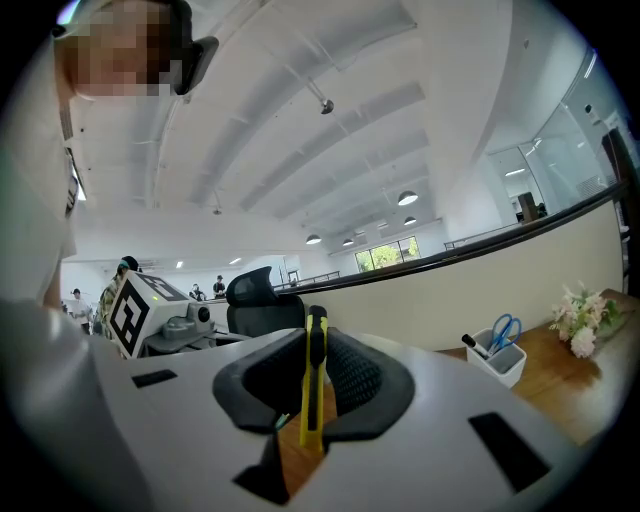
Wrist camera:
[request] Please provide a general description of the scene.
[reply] The view is a wide-angle image of a bright, white indoor space with hanging lamps and several people in the background. In the foreground, a gripper holds a yellow and black tool above a wooden surface. A container of stationery and some flowers stand on the right, near a low partition.
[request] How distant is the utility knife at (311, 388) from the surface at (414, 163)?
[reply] 506 centimetres
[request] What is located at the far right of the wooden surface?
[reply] A bunch of pale flowers.
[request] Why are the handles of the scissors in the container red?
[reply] They are not red; they are blue.
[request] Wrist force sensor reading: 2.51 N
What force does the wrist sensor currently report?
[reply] 2.51 N.
